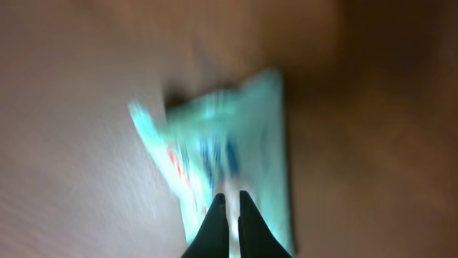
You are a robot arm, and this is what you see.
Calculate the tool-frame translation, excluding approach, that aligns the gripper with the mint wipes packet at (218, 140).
0.6 centimeters left and 0.1 centimeters up.
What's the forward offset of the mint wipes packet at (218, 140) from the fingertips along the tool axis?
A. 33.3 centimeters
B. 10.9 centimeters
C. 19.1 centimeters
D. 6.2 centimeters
D.
